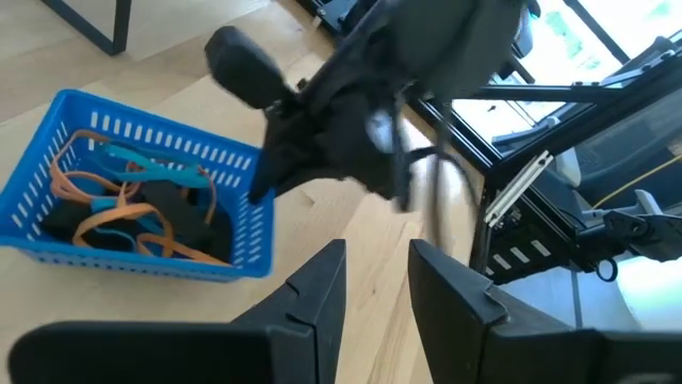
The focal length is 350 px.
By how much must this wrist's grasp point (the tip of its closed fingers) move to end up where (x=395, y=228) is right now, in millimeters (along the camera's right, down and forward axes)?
(57, 24, 339)

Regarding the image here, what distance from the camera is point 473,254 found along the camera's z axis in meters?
0.52

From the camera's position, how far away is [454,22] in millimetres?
165

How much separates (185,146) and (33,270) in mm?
131

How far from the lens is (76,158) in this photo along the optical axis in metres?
0.25

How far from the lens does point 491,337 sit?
0.184 feet

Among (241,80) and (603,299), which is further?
(603,299)

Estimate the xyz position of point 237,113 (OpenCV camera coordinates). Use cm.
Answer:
(-12.3, -9.4, 39.5)

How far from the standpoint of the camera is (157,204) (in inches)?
9.64

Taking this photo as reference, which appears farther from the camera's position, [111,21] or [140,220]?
[111,21]

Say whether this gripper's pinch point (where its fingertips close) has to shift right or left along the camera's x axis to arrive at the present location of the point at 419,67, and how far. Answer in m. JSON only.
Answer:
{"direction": "right", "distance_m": 0.029}

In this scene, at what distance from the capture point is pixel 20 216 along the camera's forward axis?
0.20 metres

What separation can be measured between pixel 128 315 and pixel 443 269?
10.19 inches

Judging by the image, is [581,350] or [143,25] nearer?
[581,350]

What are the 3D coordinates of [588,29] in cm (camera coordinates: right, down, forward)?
(201.7, -136.9, 281.2)

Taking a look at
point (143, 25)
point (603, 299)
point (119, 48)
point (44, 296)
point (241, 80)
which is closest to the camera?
point (241, 80)

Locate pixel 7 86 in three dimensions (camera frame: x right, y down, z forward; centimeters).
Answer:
(-27.4, -8.8, 27.9)

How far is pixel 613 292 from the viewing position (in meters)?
2.14

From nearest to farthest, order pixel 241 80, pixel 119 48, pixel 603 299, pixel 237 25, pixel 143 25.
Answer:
pixel 241 80, pixel 119 48, pixel 143 25, pixel 237 25, pixel 603 299

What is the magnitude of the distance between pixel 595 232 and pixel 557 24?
9.937ft

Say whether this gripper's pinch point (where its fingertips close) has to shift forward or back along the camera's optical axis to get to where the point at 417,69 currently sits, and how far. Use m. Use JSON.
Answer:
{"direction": "forward", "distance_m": 0.071}

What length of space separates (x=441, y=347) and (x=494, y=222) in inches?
21.41

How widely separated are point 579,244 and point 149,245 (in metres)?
0.74

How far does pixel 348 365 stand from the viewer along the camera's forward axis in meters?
0.33

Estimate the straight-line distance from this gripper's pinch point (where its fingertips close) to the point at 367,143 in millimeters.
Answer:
115

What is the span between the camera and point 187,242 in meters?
0.26

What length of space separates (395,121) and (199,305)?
0.21 meters
